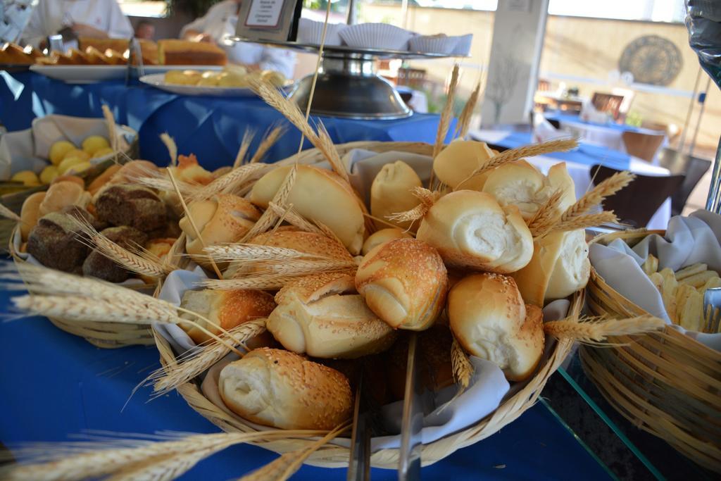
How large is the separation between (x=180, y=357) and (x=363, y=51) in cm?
84

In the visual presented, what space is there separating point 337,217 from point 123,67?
1.58 metres

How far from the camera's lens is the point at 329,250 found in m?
0.63

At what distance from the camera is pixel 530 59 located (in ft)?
11.5

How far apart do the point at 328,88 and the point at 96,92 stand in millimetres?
1012

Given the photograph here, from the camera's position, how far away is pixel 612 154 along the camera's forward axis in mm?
2721

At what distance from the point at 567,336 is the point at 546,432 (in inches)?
7.3

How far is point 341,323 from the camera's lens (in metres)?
0.51

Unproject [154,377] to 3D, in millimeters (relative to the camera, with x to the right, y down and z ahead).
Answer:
(-276, 183, 655)

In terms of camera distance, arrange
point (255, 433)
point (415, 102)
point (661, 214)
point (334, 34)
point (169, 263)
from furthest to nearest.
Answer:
1. point (415, 102)
2. point (661, 214)
3. point (334, 34)
4. point (169, 263)
5. point (255, 433)

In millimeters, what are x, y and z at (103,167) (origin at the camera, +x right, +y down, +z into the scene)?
(-606, -171, 1151)

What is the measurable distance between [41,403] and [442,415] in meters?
0.71

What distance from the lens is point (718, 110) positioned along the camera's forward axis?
21.3 ft

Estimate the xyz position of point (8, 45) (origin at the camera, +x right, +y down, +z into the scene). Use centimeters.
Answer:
(-150, -83, 208)

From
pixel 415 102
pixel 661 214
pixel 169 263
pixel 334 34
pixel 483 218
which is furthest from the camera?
pixel 415 102

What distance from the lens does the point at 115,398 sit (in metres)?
0.68

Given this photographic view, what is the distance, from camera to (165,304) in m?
0.42

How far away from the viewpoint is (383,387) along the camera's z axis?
558 millimetres

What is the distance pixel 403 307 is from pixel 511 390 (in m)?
0.14

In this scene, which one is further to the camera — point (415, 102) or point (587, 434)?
point (415, 102)

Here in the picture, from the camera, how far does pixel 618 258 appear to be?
620 millimetres

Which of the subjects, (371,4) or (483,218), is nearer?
(483,218)

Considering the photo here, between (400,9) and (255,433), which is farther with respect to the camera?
(400,9)
